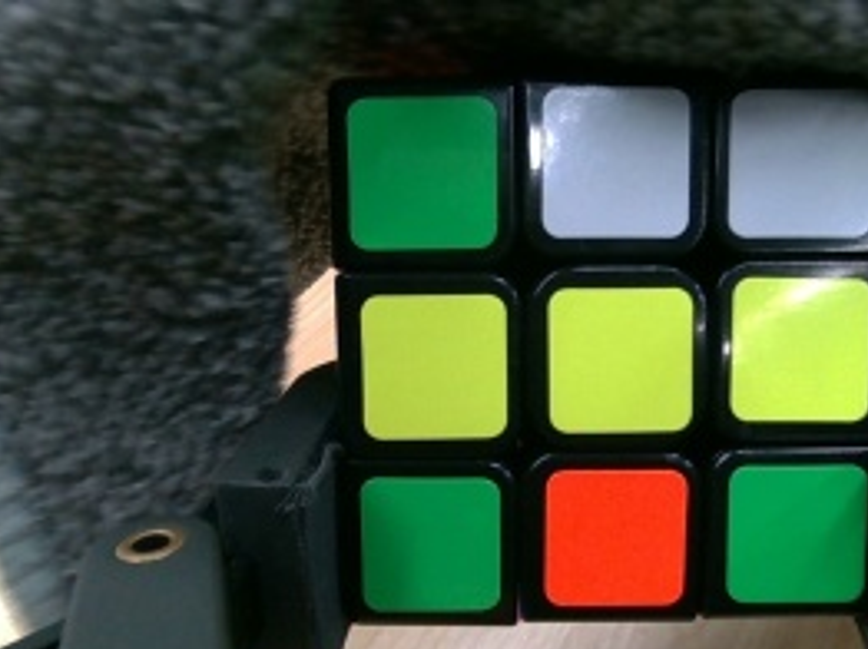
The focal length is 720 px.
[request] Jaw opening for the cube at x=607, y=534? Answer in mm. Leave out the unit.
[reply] 20
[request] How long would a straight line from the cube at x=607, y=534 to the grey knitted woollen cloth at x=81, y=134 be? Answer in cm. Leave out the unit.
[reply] 7.5
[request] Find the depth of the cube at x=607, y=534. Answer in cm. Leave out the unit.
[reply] 8.7
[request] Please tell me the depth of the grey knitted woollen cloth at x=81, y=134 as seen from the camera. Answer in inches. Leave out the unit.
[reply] 3.1
